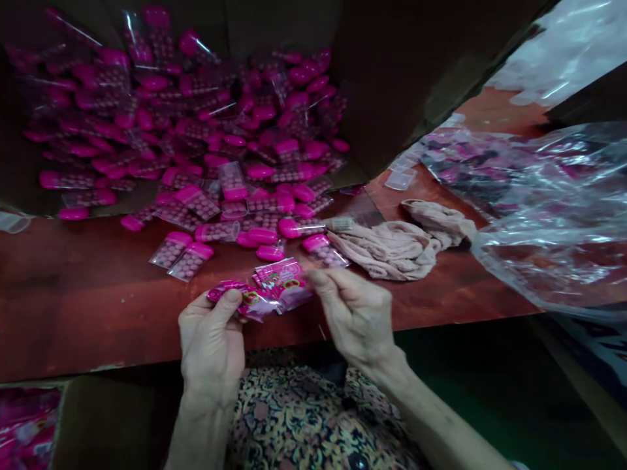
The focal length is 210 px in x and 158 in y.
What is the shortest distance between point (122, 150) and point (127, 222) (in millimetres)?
181

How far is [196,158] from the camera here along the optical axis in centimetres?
34.3

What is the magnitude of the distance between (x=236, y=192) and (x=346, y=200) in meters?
0.188

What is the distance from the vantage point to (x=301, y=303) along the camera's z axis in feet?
0.892

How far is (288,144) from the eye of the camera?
343 millimetres

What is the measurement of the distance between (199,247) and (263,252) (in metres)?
0.093

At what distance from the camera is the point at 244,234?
10.45 inches

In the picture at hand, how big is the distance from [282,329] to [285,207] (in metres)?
0.207

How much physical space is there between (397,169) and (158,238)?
1.448 ft

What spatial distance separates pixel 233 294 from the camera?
0.180 meters

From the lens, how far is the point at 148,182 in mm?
286

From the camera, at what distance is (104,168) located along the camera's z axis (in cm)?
23.3

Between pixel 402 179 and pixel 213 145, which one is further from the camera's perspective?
pixel 402 179

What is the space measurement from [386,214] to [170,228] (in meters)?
0.346

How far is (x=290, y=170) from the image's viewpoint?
0.348 m

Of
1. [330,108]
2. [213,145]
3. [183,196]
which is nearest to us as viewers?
[183,196]

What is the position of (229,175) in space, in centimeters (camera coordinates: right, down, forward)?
(-12.0, -11.8, 28.2)

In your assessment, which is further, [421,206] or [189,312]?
[421,206]

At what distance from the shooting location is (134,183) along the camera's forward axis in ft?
0.898

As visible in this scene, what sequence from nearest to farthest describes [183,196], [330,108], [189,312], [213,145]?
[189,312] → [183,196] → [213,145] → [330,108]

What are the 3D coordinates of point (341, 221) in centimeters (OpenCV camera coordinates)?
(3.6, -2.5, 32.3)

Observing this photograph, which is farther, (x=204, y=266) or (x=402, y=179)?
(x=402, y=179)

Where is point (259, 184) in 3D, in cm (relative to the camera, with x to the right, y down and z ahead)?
(-8.7, -11.3, 33.2)
